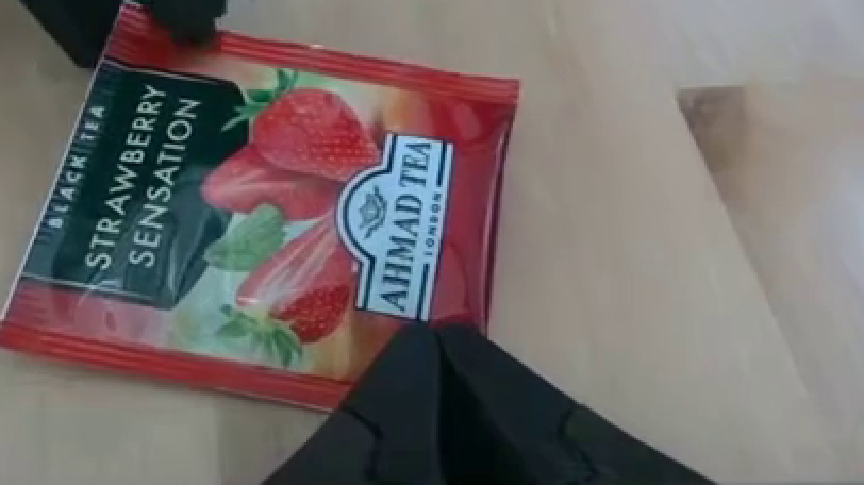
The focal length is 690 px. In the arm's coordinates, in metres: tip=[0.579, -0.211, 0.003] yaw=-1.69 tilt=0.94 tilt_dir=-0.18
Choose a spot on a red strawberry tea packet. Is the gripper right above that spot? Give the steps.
Red strawberry tea packet: at (262, 213)
Going straight down, the gripper lands at: (427, 339)
Error right in the picture ≈ -0.027 m
Error up in the picture ≈ 0.018 m
Picture right, in the arm's axes = (cos(yaw), sin(yaw)) = (cos(-1.69), sin(-1.69)) = (-0.119, -0.993)
Picture up, in the arm's axes = (-sin(yaw), cos(yaw)) = (0.993, -0.119)
Move = error right × picture right + error up × picture up = -0.027 × (-0.119, -0.993) + 0.018 × (0.993, -0.119) = (0.021, 0.025) m
New position = tip + move = (0.579, -0.211) + (0.021, 0.025) = (0.600, -0.186) m
Length of the move = √(0.021² + 0.025²) = 0.033 m
Lined up (within 0.02 m)? 0.033 ≥ 0.02, so no
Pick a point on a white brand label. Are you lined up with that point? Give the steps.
White brand label: at (403, 230)
Going straight down, the gripper lands at: (427, 339)
Error right in the picture ≈ -0.004 m
Error up in the picture ≈ 0.016 m
Picture right, in the arm's axes = (cos(yaw), sin(yaw)) = (cos(-1.69), sin(-1.69)) = (-0.119, -0.993)
Picture up, in the arm's axes = (-sin(yaw), cos(yaw)) = (0.993, -0.119)
Move = error right × picture right + error up × picture up = -0.004 × (-0.119, -0.993) + 0.016 × (0.993, -0.119) = (0.016, 0.002) m
New position = tip + move = (0.579, -0.211) + (0.016, 0.002) = (0.595, -0.209) m
Length of the move = √(0.016² + 0.002²) = 0.016 m
Lined up (within 0.02 m)? 0.016 < 0.02, so yes
